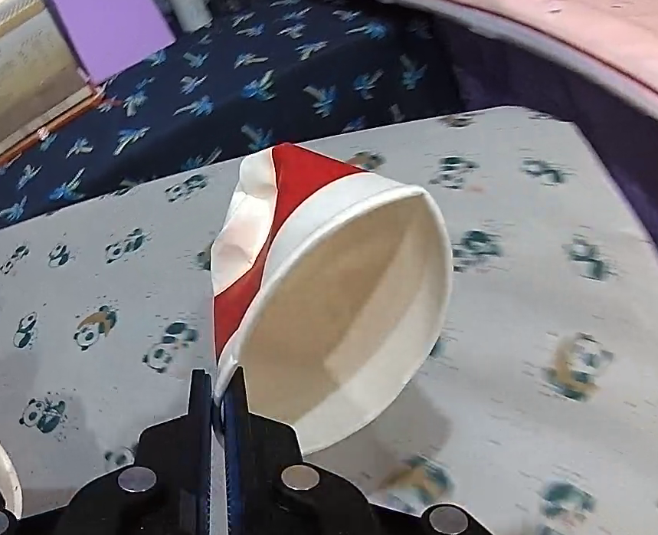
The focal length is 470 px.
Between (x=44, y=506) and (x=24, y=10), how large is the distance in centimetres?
77.0

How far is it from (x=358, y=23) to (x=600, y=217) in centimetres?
48.1

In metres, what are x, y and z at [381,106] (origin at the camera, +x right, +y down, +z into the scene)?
(0.083, -0.230, 0.660)

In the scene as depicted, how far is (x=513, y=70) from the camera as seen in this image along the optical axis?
584mm

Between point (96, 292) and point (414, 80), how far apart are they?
21.46 inches

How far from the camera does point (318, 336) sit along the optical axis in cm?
15.5

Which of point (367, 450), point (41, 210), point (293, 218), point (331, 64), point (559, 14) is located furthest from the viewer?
point (331, 64)

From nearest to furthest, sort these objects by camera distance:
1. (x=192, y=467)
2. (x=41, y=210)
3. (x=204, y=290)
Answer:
1. (x=192, y=467)
2. (x=204, y=290)
3. (x=41, y=210)

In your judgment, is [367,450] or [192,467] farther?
[367,450]

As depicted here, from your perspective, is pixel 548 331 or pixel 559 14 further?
pixel 559 14

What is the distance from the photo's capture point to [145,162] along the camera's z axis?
0.507 metres

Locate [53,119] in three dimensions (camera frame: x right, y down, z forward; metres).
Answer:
(-0.408, -0.231, 0.608)

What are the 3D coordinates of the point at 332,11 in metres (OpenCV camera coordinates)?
(0.024, -0.395, 0.668)

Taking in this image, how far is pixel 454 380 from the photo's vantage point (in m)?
0.217

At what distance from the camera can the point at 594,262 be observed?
0.243 metres

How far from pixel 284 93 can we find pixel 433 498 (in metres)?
0.503

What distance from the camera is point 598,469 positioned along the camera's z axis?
0.171 m

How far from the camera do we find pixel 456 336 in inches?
9.13

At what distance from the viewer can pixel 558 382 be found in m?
0.203

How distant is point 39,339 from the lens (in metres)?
0.291

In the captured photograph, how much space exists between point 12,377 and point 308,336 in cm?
24.7

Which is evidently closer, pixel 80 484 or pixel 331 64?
pixel 80 484

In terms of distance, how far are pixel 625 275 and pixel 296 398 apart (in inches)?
7.97
